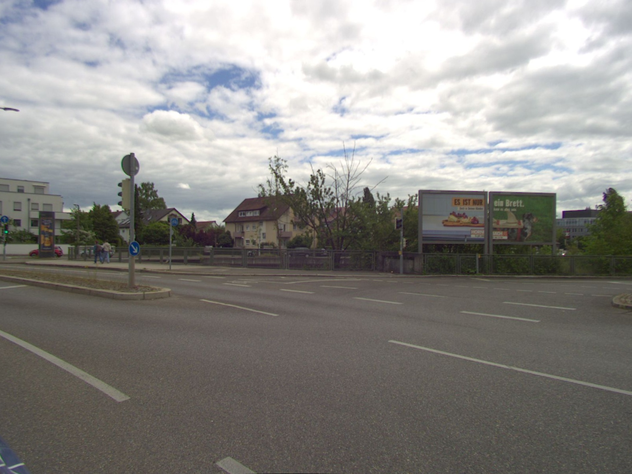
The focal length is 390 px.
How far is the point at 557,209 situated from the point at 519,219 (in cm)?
224

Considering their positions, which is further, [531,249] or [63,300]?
[531,249]

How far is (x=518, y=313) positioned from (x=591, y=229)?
68.4 feet

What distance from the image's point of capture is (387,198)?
22488 millimetres

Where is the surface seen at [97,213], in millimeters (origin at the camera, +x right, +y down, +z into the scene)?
(-37627, -3863, 66111)

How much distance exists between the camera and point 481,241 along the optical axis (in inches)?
861

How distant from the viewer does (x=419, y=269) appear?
67.9 feet

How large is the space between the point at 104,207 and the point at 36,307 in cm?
7083

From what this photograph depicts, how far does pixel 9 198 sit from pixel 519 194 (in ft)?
245

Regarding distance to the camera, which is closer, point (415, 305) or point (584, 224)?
point (415, 305)

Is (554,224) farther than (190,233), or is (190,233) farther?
(190,233)

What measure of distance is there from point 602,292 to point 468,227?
7956 mm

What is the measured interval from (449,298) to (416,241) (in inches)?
437

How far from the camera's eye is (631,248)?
76.7ft

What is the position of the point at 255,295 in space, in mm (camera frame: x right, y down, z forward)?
(-1764, 1648, 11396)

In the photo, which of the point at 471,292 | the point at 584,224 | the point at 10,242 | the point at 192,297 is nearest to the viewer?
the point at 192,297

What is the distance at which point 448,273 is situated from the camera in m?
21.0

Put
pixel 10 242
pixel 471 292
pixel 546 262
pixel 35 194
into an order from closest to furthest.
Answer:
pixel 471 292, pixel 546 262, pixel 10 242, pixel 35 194

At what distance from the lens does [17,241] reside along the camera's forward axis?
64128mm

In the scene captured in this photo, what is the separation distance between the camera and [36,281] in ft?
44.6

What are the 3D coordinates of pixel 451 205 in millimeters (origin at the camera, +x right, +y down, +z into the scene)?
(7299, -1646, 21683)

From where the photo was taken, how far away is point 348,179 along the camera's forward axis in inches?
897

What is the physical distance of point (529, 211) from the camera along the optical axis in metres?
22.4
